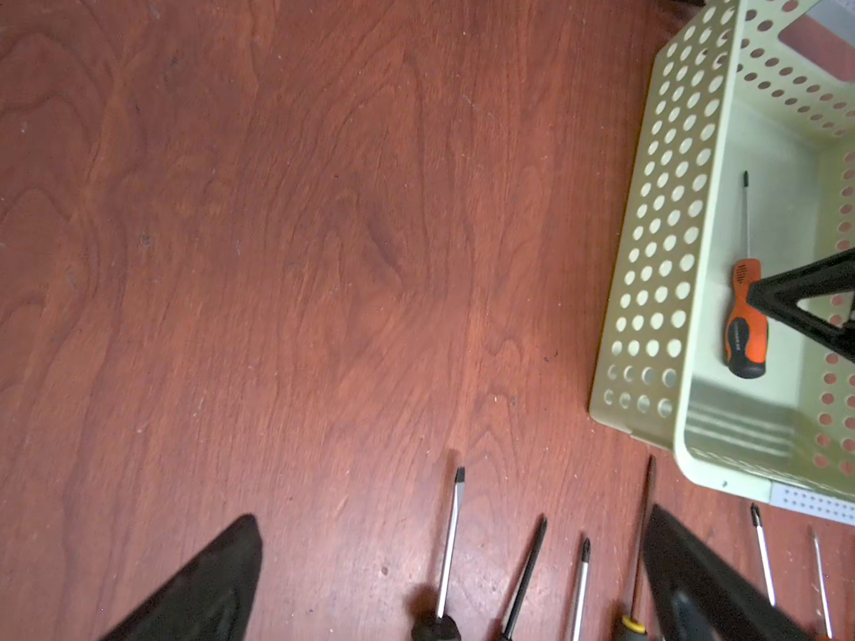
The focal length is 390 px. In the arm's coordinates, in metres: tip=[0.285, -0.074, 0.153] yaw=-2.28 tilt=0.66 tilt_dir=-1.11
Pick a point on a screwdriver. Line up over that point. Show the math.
Screwdriver: at (747, 326)
Going straight down, the gripper lands at: (385, 422)
Error right in the picture ≈ 0.253 m
Error up in the picture ≈ 0.055 m
Picture right, in the arm's axes = (cos(yaw), sin(yaw)) = (cos(-2.28), sin(-2.28)) = (-0.651, -0.759)
Picture up, in the arm's axes = (-sin(yaw), cos(yaw)) = (0.759, -0.651)
Move = error right · picture right + error up · picture up = 0.253 · (-0.651, -0.759) + 0.055 · (0.759, -0.651) = (-0.123, -0.228) m
Target = tip + move = (0.285, -0.074) + (-0.123, -0.228) = (0.162, -0.302) m
Distance to move = √((-0.123)² + (-0.228)²) = 0.259 m
Lined up before the move (within 0.02 m)? 0.259 ≥ 0.02, so no
